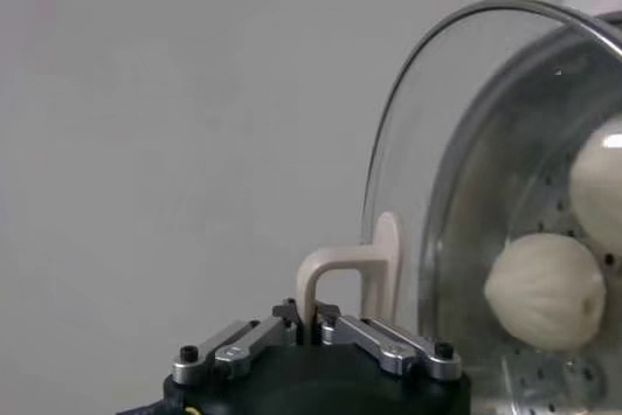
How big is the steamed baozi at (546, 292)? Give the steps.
True span ≈ 7.4 cm
Edge pixels: (525, 341), (571, 238)
Span in pixels = √((571 - 525)² + (341 - 238)²) = 113 px
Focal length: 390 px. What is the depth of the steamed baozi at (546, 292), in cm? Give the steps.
Depth = focal length · true span / span in pixels = 390 · 7.4 / 113 = 25.5 cm
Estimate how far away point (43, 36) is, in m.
0.512
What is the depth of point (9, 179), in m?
0.540
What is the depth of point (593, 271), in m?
0.225
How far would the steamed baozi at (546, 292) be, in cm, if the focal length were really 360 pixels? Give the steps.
Depth = focal length · true span / span in pixels = 360 · 7.4 / 113 = 23.6 cm
